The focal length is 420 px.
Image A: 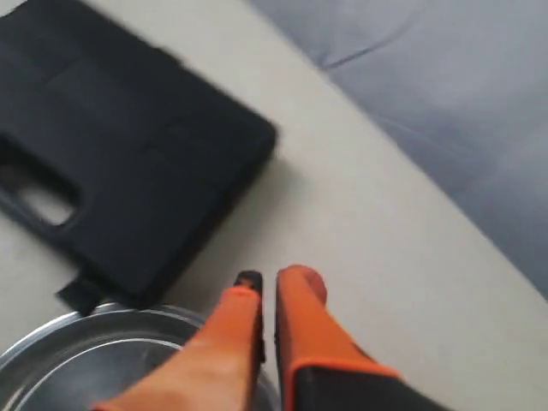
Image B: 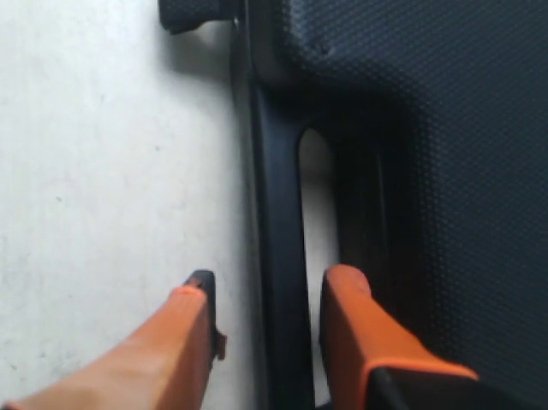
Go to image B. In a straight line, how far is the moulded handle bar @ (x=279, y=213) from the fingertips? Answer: 2.6 cm
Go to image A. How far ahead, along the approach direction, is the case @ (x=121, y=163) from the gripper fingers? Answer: 23.5 cm
